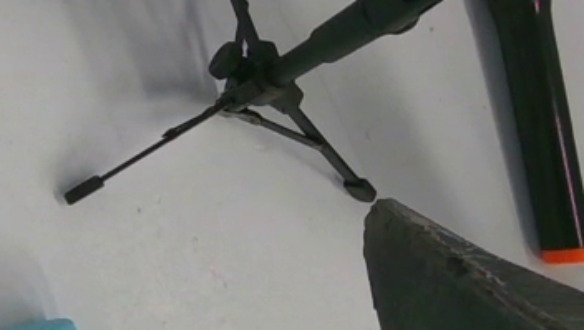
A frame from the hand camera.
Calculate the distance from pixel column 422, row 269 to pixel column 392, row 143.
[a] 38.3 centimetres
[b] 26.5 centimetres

[a] 38.3 centimetres

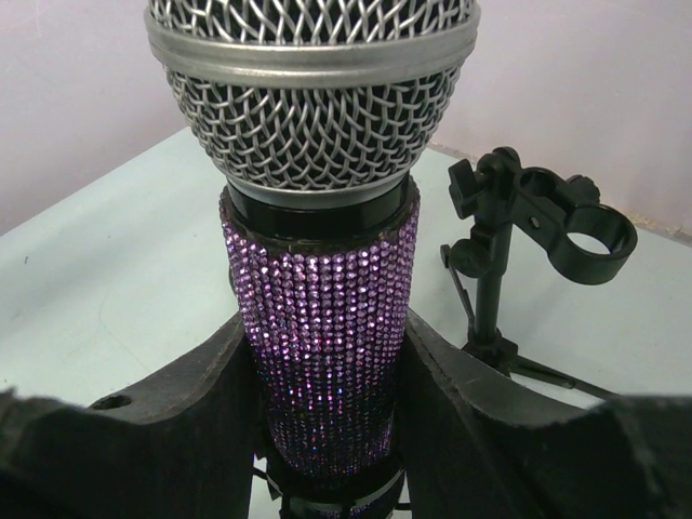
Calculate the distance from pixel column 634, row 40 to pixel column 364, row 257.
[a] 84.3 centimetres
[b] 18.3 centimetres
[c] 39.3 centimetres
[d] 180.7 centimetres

[c] 39.3 centimetres

